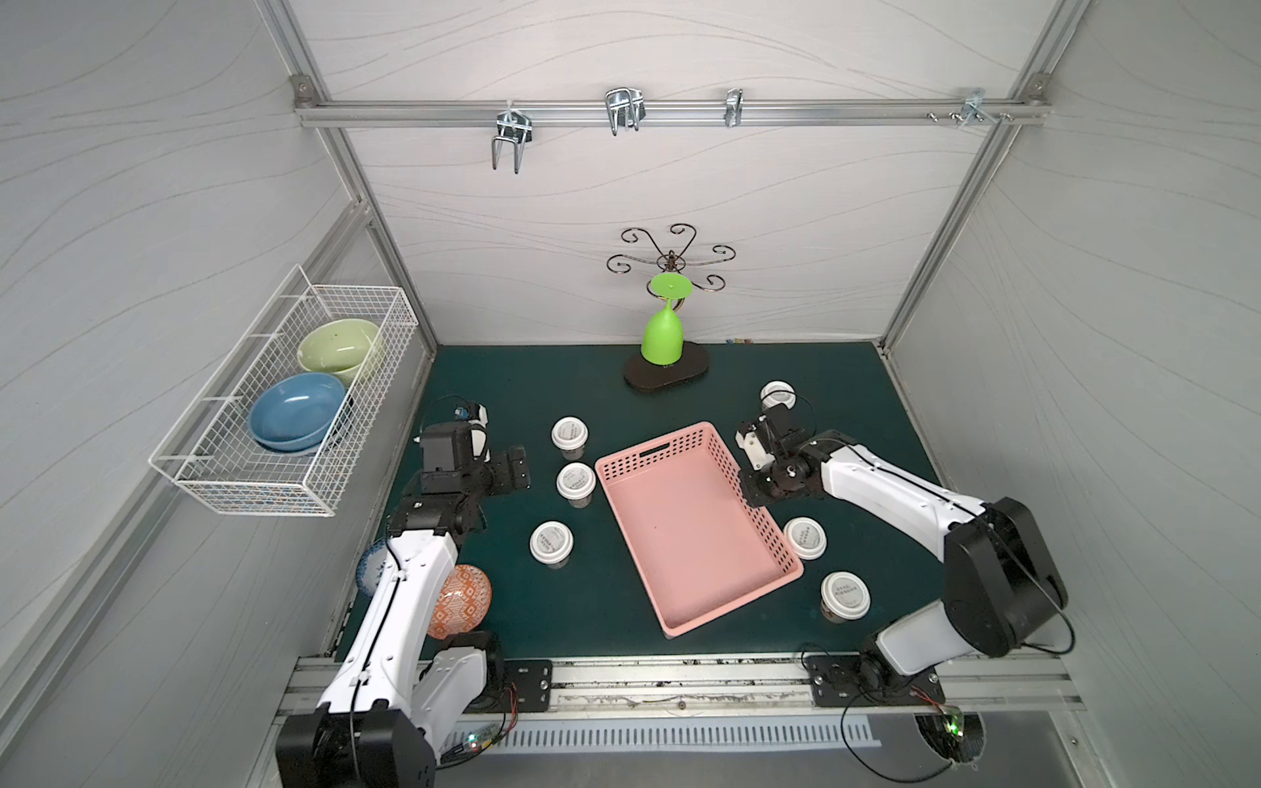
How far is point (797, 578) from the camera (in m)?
0.785
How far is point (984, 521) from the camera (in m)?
0.483
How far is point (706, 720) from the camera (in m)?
0.726
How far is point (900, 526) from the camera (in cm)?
53.9
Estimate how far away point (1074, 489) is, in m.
0.743
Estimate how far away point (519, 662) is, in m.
0.765
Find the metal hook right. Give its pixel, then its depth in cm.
(973, 105), 78.2 cm
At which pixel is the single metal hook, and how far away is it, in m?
(733, 109), 0.799 m
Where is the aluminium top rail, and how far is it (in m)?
(308, 111), 0.786 m
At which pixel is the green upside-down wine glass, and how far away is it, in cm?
(662, 334), 92.4 cm
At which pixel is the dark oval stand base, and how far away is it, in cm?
(640, 374), 117.0 cm
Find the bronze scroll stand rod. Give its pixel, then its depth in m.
(676, 266), 0.941 m
